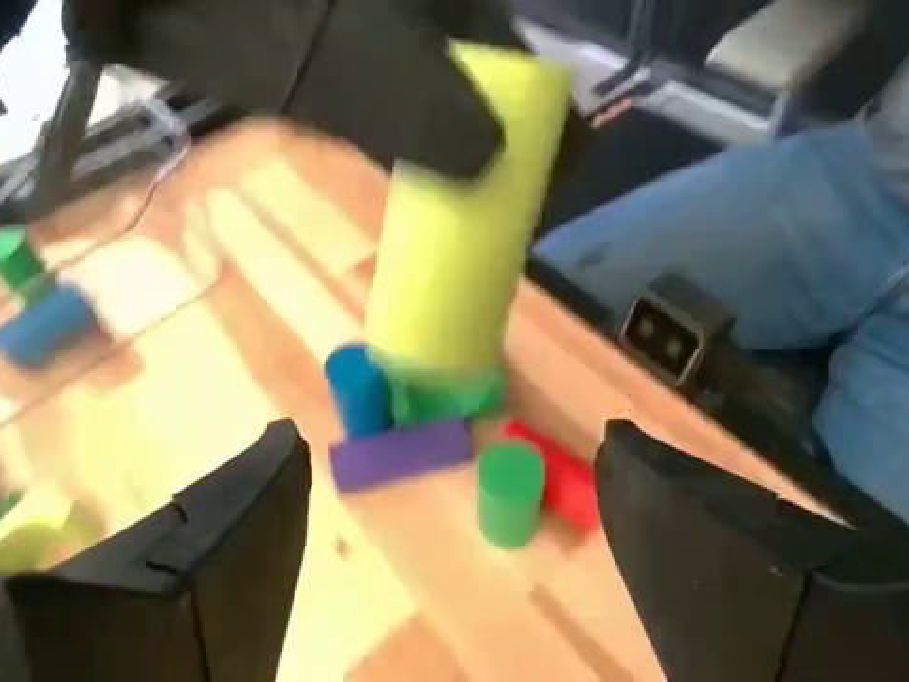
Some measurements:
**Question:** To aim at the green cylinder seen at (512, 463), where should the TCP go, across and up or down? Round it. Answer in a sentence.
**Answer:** To center the green cylinder seen at (512, 463) on the tool axis, the gripper moves 4 cm right and 8 cm down.

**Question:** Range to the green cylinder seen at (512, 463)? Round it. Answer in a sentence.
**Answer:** By my estimate, the green cylinder seen at (512, 463) is 27 cm from the camera.

